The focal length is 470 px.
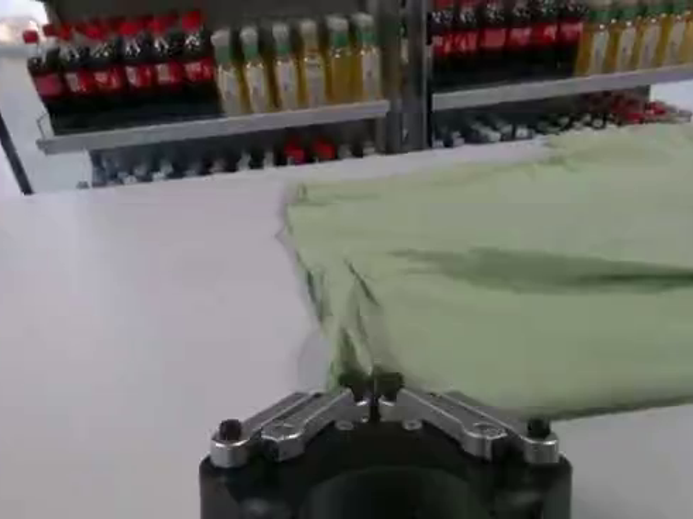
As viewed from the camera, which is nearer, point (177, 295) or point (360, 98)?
point (177, 295)

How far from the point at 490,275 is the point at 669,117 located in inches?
55.74

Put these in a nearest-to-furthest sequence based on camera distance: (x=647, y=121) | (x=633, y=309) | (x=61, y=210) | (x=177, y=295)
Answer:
(x=633, y=309), (x=177, y=295), (x=61, y=210), (x=647, y=121)

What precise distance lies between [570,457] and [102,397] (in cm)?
22.5

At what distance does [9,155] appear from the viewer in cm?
106.5

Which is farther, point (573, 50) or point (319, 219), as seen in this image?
point (573, 50)

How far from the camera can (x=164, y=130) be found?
1.153m

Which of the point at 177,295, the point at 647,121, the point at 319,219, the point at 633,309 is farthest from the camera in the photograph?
the point at 647,121

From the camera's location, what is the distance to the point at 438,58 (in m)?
1.207

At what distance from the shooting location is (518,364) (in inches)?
9.49

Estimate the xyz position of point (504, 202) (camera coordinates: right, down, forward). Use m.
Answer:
(0.141, -0.051, 0.418)

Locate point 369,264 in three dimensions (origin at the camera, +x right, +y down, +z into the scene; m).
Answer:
(0.016, 0.004, 0.333)

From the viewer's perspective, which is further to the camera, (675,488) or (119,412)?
(119,412)

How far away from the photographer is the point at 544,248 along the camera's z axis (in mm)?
337

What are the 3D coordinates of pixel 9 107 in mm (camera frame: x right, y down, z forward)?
(-1135, -510, 1547)

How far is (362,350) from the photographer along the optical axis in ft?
0.820

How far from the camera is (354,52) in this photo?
1186 millimetres

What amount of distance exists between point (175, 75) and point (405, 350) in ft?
3.620

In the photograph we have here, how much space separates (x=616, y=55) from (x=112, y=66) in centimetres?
130.0

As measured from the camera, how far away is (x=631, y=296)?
0.285 metres

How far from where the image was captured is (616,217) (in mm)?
374

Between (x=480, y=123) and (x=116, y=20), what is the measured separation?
41.60 inches

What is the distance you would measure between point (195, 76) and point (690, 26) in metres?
1.306
